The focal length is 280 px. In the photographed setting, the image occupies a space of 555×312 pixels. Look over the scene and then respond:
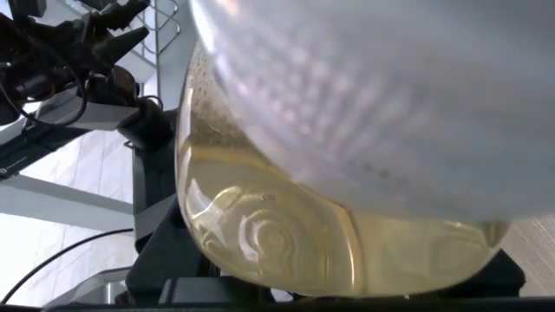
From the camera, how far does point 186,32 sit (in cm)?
274.2

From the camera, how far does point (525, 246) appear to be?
0.303 metres

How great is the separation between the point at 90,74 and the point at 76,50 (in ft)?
0.129

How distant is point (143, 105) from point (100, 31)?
128 mm

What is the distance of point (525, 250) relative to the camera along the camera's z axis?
30.1cm

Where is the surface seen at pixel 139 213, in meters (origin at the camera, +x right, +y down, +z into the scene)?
(-0.234, 0.096, 0.483)

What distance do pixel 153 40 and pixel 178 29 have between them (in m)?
0.381

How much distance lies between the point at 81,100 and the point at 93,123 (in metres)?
0.039

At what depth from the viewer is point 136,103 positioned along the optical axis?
0.488 metres

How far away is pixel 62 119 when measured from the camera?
435mm

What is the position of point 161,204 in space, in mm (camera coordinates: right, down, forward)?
(-192, 80, 476)

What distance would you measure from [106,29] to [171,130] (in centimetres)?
19.5

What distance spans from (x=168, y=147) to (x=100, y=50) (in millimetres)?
201

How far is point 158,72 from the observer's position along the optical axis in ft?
8.938

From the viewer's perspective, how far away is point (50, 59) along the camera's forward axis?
0.404 meters

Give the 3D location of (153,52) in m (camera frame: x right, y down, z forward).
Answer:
(-1.293, -1.100, 2.962)

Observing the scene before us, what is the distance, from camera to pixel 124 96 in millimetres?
470

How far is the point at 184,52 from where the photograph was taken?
2.589 meters
